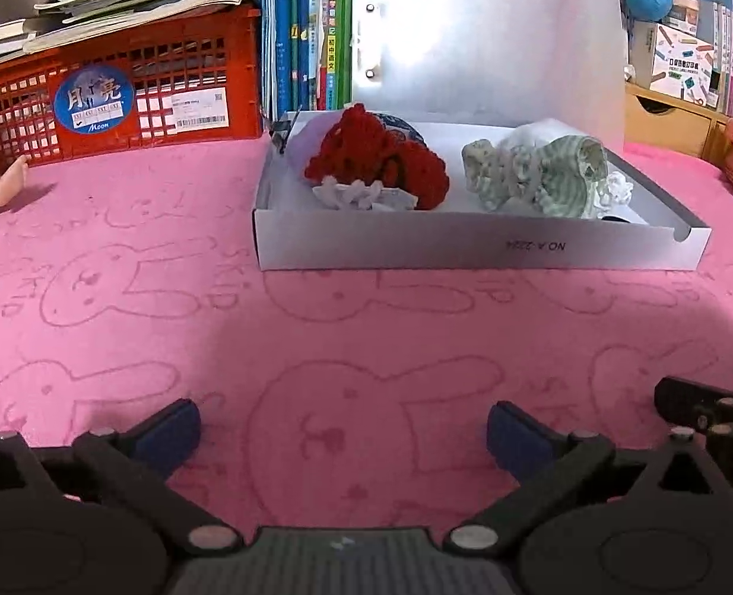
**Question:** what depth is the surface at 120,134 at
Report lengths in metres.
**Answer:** Depth: 0.410 m.

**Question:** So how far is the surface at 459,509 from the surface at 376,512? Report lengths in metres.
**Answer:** My estimate is 0.027 m.

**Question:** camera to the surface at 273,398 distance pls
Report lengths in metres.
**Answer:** Around 0.164 m.

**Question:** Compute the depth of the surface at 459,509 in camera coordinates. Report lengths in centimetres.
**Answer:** The camera is 12.9 cm from the surface at 459,509.

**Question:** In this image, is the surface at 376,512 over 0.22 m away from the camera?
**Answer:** No

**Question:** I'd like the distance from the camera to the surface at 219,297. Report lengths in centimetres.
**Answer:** 21.2 cm, roughly.

